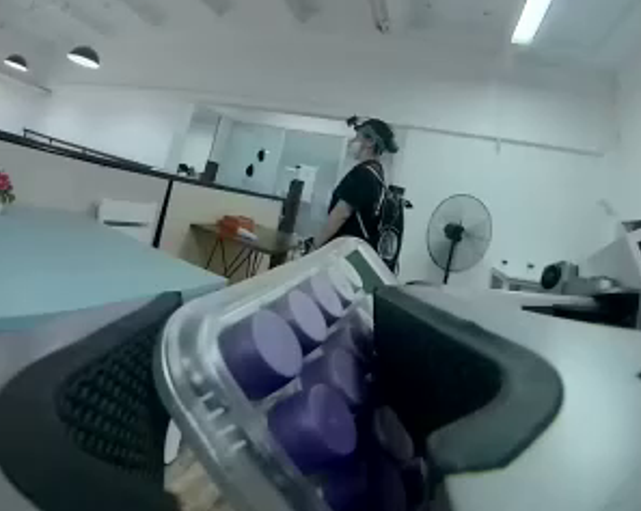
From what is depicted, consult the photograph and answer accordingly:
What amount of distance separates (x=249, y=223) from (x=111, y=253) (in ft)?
4.94

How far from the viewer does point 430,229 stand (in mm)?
3484

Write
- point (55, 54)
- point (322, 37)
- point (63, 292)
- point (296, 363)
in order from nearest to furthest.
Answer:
point (296, 363) < point (63, 292) < point (322, 37) < point (55, 54)

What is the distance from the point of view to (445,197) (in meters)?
3.54

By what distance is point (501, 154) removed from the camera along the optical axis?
10.921 feet

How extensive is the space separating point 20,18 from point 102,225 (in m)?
5.97

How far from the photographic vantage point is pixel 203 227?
2089 mm

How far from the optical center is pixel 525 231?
3.35 meters

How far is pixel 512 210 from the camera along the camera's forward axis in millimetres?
3367

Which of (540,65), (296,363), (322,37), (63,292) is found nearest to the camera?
(296,363)

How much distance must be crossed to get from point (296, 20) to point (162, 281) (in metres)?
4.16

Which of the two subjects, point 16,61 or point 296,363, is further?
point 16,61

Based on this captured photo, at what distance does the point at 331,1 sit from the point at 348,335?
4.41 meters

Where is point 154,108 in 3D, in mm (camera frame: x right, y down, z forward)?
(-2596, -2145, 4278)

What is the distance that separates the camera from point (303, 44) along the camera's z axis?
144.76 inches

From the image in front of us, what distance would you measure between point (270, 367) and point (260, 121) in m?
5.62

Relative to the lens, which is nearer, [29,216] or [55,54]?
[29,216]

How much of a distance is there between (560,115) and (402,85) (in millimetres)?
1877

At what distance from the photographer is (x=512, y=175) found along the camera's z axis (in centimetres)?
332.8

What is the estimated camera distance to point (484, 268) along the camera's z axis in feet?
11.45

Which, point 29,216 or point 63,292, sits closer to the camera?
point 63,292

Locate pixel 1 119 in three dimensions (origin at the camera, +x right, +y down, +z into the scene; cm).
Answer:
(-590.5, -198.5, 401.1)

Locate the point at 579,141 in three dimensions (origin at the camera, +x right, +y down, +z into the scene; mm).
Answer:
(2940, -1024, 3078)
